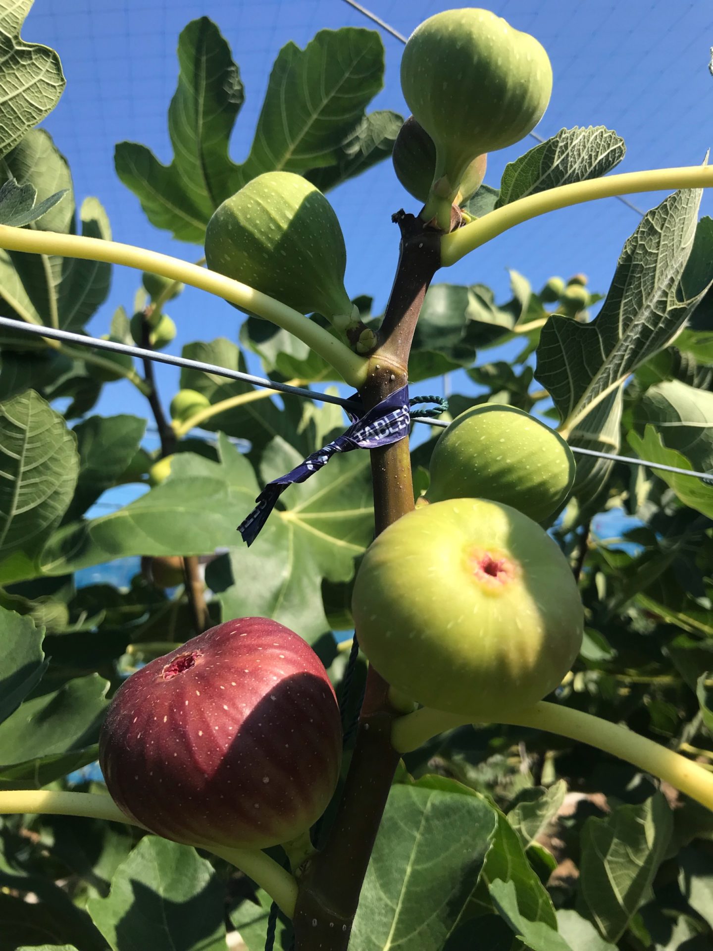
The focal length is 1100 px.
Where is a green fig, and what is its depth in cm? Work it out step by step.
Position in the image: (470, 608)
Endpoints: (367, 555), (572, 662)
Size in the image = √((572 - 367)² + (662 - 555)²) = 231 px
Real size ≈ 5.8 cm
Distance from the camera = focal length · real size / size in the image = 1100 · 5.8 / 231 = 27.6 cm
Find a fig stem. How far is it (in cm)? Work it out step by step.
Position in the image: (227, 406)
Endpoints: (173, 428), (307, 380)
Size in the image = √((307 - 173)² + (428 - 380)²) = 142 px
Real size ≈ 7.8 cm
Distance from the camera = focal length · real size / size in the image = 1100 · 7.8 / 142 = 60.4 cm
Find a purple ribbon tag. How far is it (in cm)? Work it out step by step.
Position in the image: (354, 438)
Endpoints: (237, 527), (407, 399)
Size in the image = √((407 - 237)² + (527 - 399)²) = 213 px
Real size ≈ 6.2 cm
Distance from the camera = focal length · real size / size in the image = 1100 · 6.2 / 213 = 32.0 cm
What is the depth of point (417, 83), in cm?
33.5
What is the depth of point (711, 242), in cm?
41.6
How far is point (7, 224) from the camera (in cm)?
31.8
